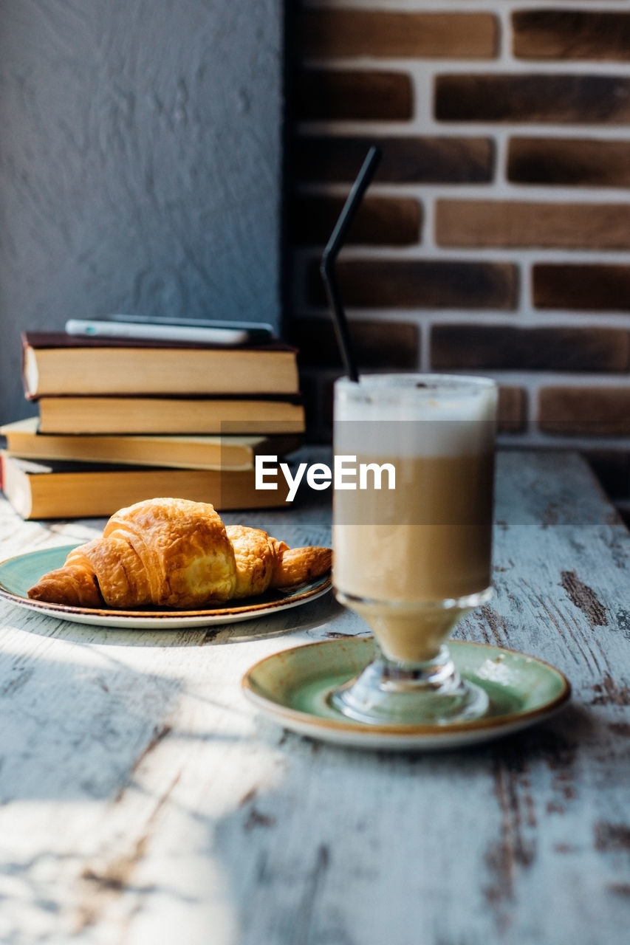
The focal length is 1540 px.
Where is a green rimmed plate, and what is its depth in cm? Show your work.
Pixel: (346, 657)
Endpoints: (244, 691), (568, 697)
Size in pixels = √((568 − 244)² + (697 − 691)²) = 324 px
True size ≈ 13.9 cm
Distance = focal length × true size ÷ size in pixels = 1540 × 13.9 ÷ 324 = 66.1 cm
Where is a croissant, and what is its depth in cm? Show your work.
Pixel: (175, 561)
Endpoints: (27, 593), (331, 553)
Size in pixels = √((331 − 27)² + (593 − 553)²) = 307 px
True size ≈ 15.3 cm
Distance = focal length × true size ÷ size in pixels = 1540 × 15.3 ÷ 307 = 76.7 cm
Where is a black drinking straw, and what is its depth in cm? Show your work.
Pixel: (335, 250)
Endpoints: (350, 379), (373, 145)
Size in pixels = √((373 − 350)² + (379 − 145)²) = 235 px
True size ≈ 10.2 cm
Distance = focal length × true size ÷ size in pixels = 1540 × 10.2 ÷ 235 = 66.8 cm
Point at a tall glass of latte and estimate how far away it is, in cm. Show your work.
Pixel: (413, 536)
Endpoints: (410, 723), (415, 374)
Size in pixels = √((415 − 410)² + (723 − 374)²) = 349 px
True size ≈ 15.0 cm
Distance = focal length × true size ÷ size in pixels = 1540 × 15.0 ÷ 349 = 66.2 cm
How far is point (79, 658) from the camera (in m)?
0.74
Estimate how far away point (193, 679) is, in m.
0.71
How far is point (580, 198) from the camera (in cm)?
144.8
